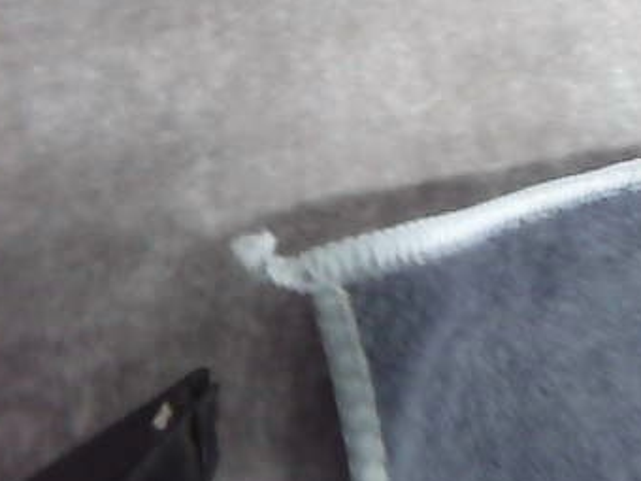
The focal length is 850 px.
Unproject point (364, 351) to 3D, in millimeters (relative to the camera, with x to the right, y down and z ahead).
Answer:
(8, 20, 153)

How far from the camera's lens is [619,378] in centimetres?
18.9

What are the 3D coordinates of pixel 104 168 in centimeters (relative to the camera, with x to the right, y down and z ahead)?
(-3.2, -1.1, 13.4)

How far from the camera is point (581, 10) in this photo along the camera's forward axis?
200mm

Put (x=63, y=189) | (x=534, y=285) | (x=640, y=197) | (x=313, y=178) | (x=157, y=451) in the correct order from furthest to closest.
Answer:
(x=640, y=197) > (x=534, y=285) > (x=313, y=178) > (x=63, y=189) > (x=157, y=451)

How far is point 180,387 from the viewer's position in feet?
0.393

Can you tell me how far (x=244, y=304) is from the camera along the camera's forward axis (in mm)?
143

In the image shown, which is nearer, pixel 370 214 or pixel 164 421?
pixel 164 421

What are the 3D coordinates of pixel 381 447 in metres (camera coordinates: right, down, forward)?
(0.011, 0.036, 0.153)

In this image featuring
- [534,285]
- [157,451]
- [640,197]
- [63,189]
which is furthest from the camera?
[640,197]

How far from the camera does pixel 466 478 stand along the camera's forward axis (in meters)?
0.162

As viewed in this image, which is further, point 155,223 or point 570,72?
point 570,72

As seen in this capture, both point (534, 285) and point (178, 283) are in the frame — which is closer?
point (178, 283)

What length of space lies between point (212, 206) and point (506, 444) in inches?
2.97

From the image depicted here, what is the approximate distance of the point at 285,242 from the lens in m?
0.148

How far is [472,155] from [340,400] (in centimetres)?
5.8

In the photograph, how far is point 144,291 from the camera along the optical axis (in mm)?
134

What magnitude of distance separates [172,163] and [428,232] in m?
0.048

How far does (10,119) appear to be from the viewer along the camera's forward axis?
0.127 meters

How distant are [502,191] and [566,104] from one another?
3.2 centimetres

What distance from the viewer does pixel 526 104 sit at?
0.185 meters

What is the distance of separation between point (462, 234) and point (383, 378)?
3.2cm

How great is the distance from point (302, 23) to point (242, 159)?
0.029 meters
